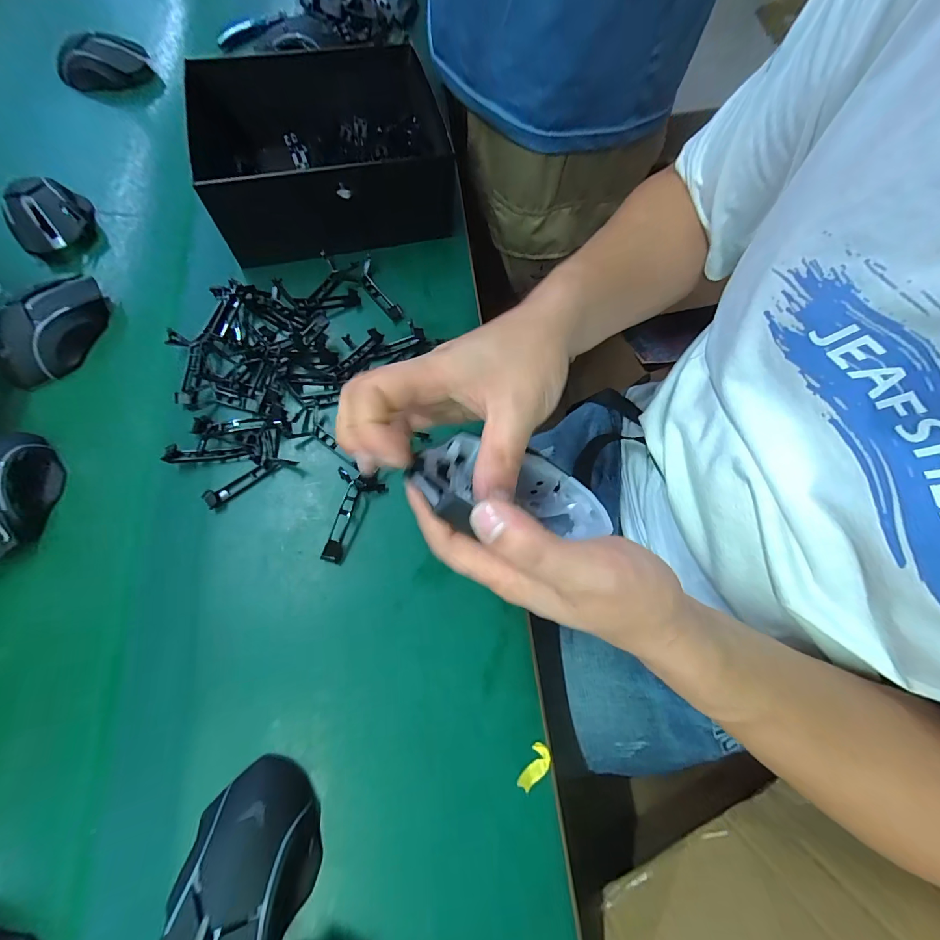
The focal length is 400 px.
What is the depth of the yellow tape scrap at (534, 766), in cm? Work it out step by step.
Endpoints: (546, 745), (525, 792)
Real span ≈ 3.6 cm
Apparent span = √((546 - 525)² + (792 - 745)²) = 51 px
Distance from the camera = focal length × real span / apparent span = 400 × 3.6 / 51 = 28.2 cm
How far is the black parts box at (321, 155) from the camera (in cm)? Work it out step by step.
Endpoints: (189, 160), (454, 160)
Real span ≈ 28.3 cm
Apparent span = 454 - 189 = 265 px
Distance from the camera = focal length × real span / apparent span = 400 × 28.3 / 265 = 42.7 cm
